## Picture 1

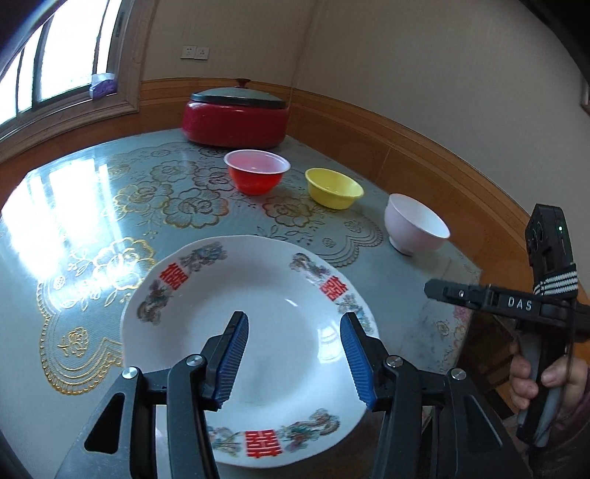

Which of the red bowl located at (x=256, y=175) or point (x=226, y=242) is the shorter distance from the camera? Point (x=226, y=242), by the look of it.
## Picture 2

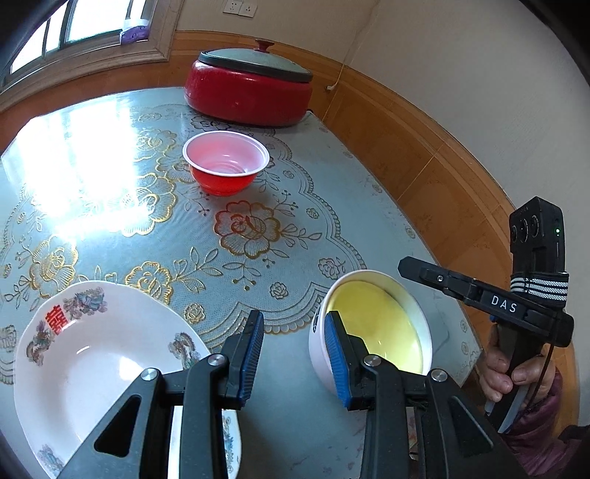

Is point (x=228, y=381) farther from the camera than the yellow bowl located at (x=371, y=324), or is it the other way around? My answer is the yellow bowl located at (x=371, y=324).
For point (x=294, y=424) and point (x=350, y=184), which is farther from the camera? Point (x=350, y=184) lies farther out.
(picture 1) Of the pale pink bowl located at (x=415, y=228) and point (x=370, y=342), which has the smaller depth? Point (x=370, y=342) is nearer.
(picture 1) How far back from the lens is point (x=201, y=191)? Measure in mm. I'd estimate 370 mm.
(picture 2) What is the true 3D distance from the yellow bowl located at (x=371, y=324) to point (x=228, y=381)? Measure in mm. ~179 mm
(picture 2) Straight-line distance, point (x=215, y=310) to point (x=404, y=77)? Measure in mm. They're about 1449 mm apart.
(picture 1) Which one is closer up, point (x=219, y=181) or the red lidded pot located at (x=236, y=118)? Pretty sure it's point (x=219, y=181).
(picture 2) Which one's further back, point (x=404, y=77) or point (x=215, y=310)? Point (x=404, y=77) lies farther out.
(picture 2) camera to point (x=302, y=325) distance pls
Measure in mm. Estimated at 239 mm.
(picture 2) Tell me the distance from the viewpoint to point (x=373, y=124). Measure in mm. The depth is 1176 mm.
